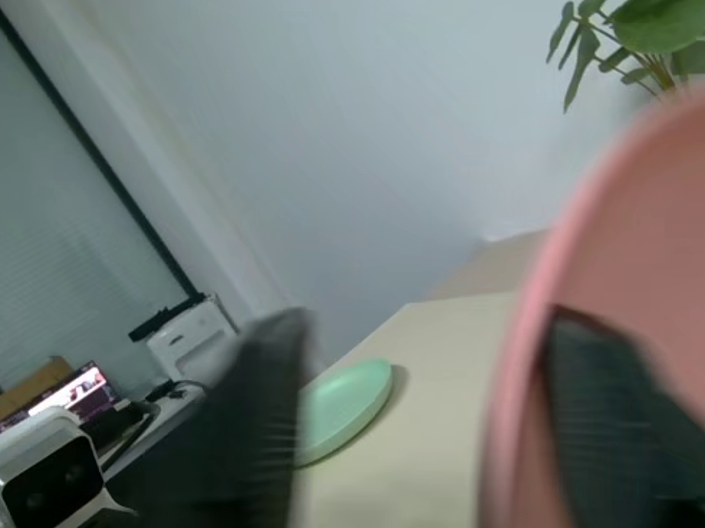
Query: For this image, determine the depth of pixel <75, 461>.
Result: 25.8 centimeters
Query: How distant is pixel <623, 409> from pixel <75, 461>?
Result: 25.7 centimeters
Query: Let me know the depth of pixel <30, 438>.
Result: 25.2 centimeters
